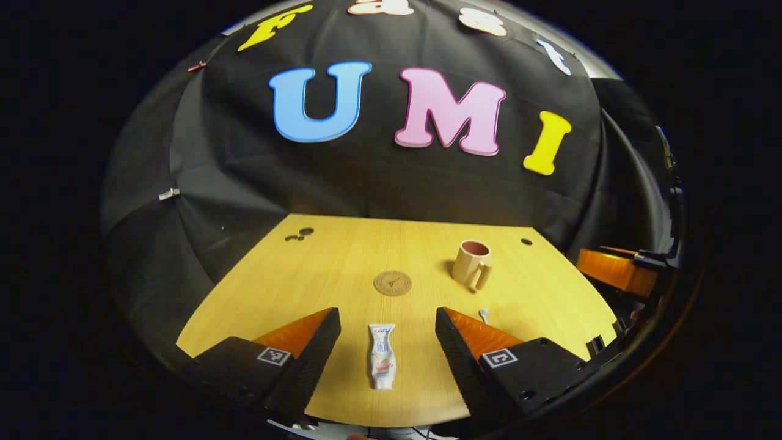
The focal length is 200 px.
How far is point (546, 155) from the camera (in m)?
0.541
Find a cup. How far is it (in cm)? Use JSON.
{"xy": [471, 263], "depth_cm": 41.4}
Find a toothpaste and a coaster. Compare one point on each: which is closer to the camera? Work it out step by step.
Toothpaste: pixel (382, 364), depth ~ 22.2 cm
Coaster: pixel (392, 283), depth ~ 44.4 cm
Depths: 22.2 < 44.4
Closer: toothpaste
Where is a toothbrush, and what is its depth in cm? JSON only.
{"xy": [483, 315], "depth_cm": 34.2}
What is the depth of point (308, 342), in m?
0.089
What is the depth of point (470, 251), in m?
0.464
